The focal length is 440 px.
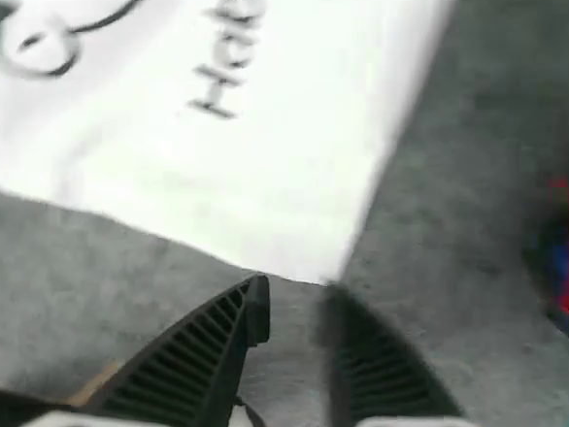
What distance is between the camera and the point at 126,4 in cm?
17.1

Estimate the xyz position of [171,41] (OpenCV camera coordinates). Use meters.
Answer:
(-0.045, -0.068, 0.176)

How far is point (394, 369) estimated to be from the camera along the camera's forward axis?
0.303ft

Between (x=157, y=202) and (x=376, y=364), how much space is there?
14.4 cm

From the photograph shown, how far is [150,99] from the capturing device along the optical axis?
187 mm

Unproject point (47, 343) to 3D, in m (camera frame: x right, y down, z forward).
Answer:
(-0.137, 0.075, 0.258)

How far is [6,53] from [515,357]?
11.29 inches

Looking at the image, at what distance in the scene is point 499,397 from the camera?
0.831ft

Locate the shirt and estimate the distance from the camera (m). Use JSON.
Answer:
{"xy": [231, 150], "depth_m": 0.194}

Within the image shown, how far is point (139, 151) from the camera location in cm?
19.8

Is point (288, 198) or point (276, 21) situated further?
point (288, 198)

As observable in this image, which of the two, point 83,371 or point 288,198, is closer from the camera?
point 288,198

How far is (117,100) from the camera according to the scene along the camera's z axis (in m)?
0.189

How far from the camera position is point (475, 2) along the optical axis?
162 millimetres

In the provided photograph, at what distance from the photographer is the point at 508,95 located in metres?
0.176

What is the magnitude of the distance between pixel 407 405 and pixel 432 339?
0.166 meters

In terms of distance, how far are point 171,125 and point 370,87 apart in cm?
8.6
